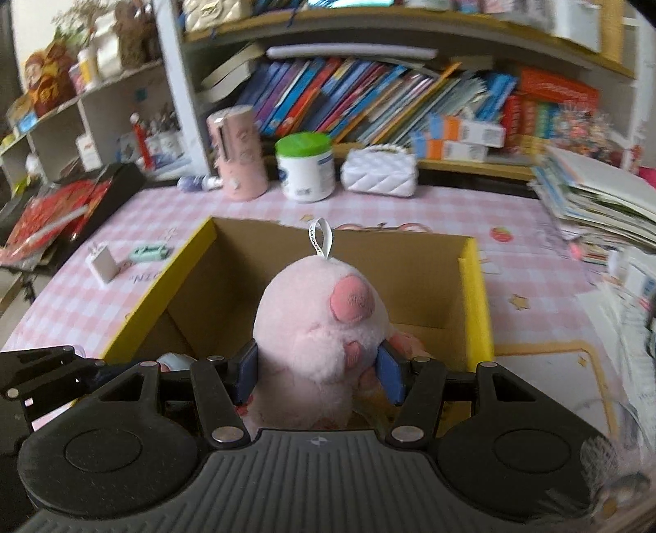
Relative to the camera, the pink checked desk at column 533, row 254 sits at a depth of thirty-eight centimetres.
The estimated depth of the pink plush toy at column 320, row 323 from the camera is eleven centimetres.
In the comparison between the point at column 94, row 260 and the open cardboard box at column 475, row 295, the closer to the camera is the open cardboard box at column 475, row 295.
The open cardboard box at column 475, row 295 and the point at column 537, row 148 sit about sixty-one centimetres from each other.
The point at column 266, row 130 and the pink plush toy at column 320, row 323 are sixty-two centimetres apart.
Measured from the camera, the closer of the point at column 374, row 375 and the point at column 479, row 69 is the point at column 374, row 375.
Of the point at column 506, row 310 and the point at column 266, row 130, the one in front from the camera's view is the point at column 506, row 310.
